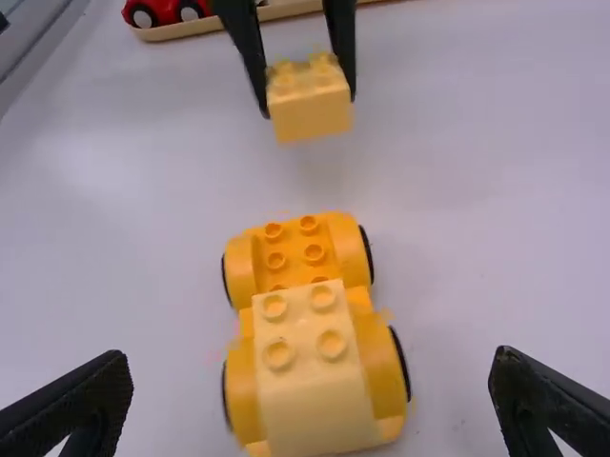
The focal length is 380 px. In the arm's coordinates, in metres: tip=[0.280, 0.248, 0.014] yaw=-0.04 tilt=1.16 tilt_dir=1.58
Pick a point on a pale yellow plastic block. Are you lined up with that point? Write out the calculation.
Pale yellow plastic block: at (315, 400)
Where the gripper would land, going straight down: (316, 390)
Offset right in the picture ≈ 0.000 m
Offset up in the picture ≈ -0.002 m
Picture right, in the arm's axes = (cos(yaw), sin(yaw)) = (cos(-0.04), sin(-0.04)) = (0.999, -0.040)
Picture up, in the arm's axes = (-sin(yaw), cos(yaw)) = (0.040, 0.999)
Move = offset right * picture right + offset up * picture up = 0.000 * (0.999, -0.040) + (-0.002) * (0.040, 0.999) = (0.000, -0.002) m
New position = tip + move = (0.280, 0.248) + (0.000, -0.002) = (0.280, 0.246) m
Length of the move = sqrt(0.000^2 + (-0.002)^2) = 0.002 m
Lined up (within 0.02 m)? 0.002 < 0.02, so yes
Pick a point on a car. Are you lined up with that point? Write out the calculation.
Car: at (140, 13)
Where the gripper would land, going straight down: (316, 390)
Offset right in the picture ≈ -0.158 m
Offset up in the picture ≈ 0.346 m
Picture right, in the arm's axes = (cos(yaw), sin(yaw)) = (cos(-0.04), sin(-0.04)) = (0.999, -0.040)
Picture up, in the arm's axes = (-sin(yaw), cos(yaw)) = (0.040, 0.999)
Move = offset right * picture right + offset up * picture up = -0.158 * (0.999, -0.040) + 0.346 * (0.040, 0.999) = (-0.144, 0.352) m
New position = tip + move = (0.280, 0.248) + (-0.144, 0.352) = (0.136, 0.600) m
Length of the move = sqrt((-0.144)^2 + 0.352^2) = 0.380 m
Lined up (within 0.02 m)? 0.380 >= 0.02, so no
